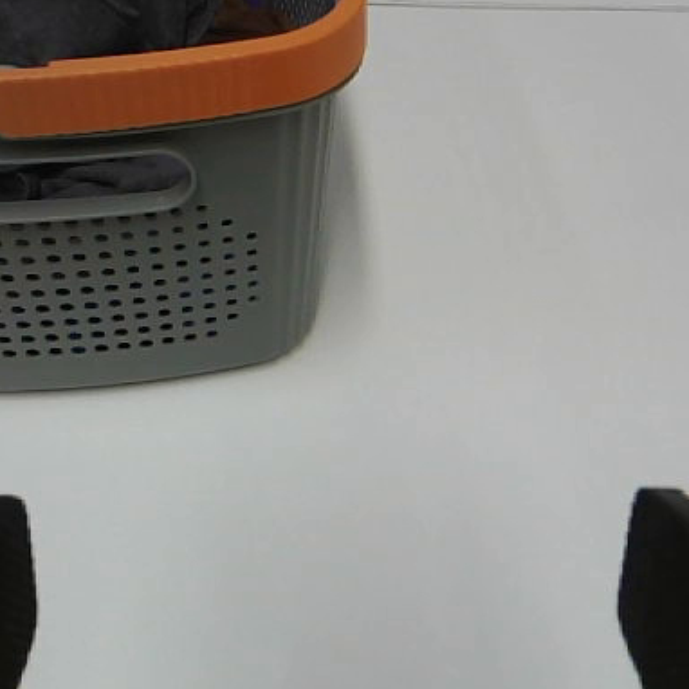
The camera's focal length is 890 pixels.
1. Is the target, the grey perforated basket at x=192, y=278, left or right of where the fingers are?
left
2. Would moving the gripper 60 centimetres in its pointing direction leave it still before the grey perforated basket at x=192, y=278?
nope
